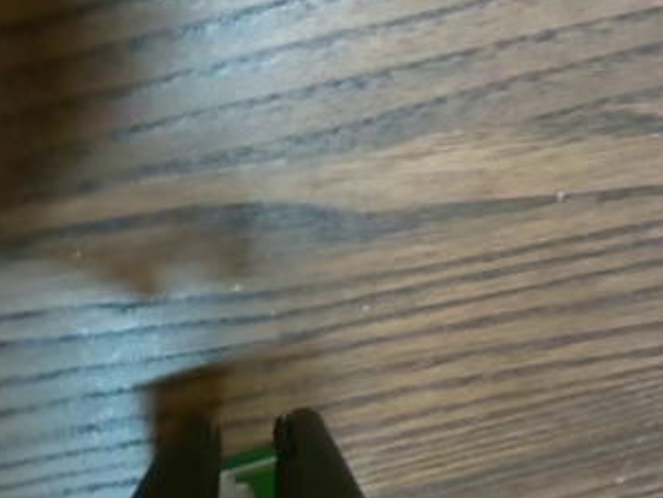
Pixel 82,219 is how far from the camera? approximately 101 millimetres
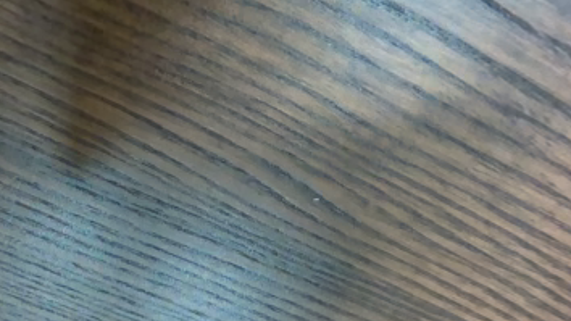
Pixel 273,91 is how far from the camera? approximately 118 millimetres
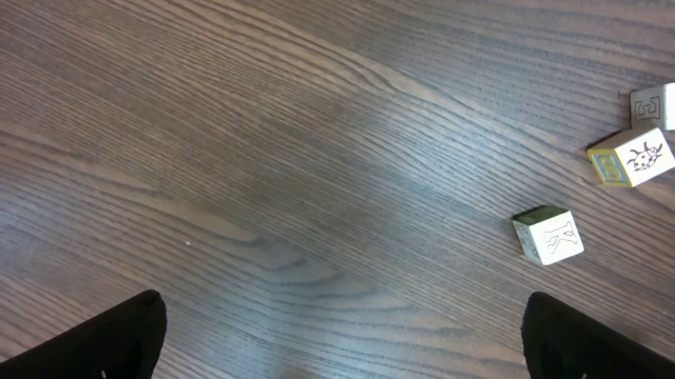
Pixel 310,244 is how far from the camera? approximately 274 millimetres
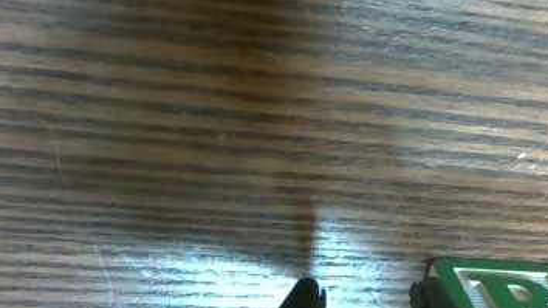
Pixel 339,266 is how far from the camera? approximately 105 millimetres
